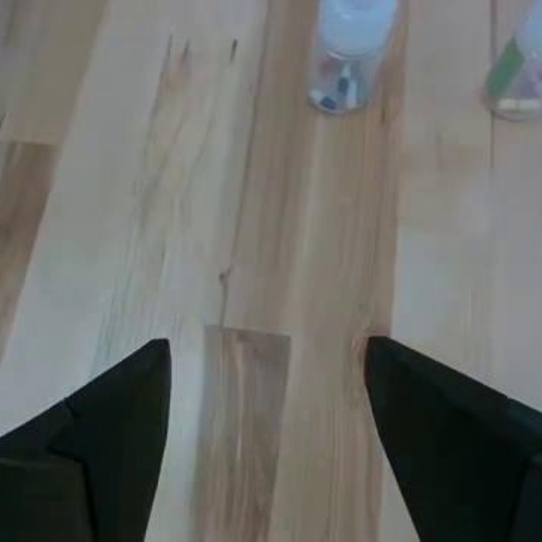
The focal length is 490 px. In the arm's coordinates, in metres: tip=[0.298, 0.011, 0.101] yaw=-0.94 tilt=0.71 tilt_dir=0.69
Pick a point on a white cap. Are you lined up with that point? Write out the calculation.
White cap: at (357, 21)
Where the gripper would land if lowered vertically: (260, 408)
Error right in the picture ≈ 0.044 m
Error up in the picture ≈ 0.151 m
Picture right, in the arm's axes = (cos(yaw), sin(yaw)) = (cos(-0.94), sin(-0.94)) = (0.590, -0.808)
Picture up, in the arm's axes = (-sin(yaw), cos(yaw)) = (0.808, 0.590)
Move = error right × picture right + error up × picture up = 0.044 × (0.590, -0.808) + 0.151 × (0.808, 0.590) = (0.148, 0.054) m
New position = tip + move = (0.298, 0.011) + (0.148, 0.054) = (0.446, 0.065) m
Distance to move = √(0.148² + 0.054²) = 0.158 m
Lined up (within 0.02 m)? 0.158 ≥ 0.02, so no
